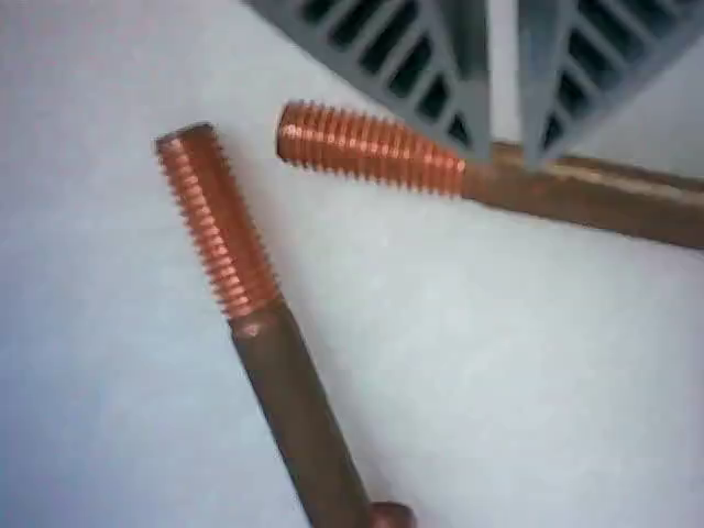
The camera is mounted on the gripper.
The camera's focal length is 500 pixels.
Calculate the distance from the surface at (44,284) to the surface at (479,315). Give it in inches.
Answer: 6.8
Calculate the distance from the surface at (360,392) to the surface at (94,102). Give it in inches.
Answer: 6.2
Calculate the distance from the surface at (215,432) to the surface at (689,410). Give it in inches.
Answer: 7.2
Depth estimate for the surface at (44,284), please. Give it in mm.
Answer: 203
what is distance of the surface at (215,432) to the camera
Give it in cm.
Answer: 19.9
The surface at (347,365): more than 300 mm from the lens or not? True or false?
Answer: false
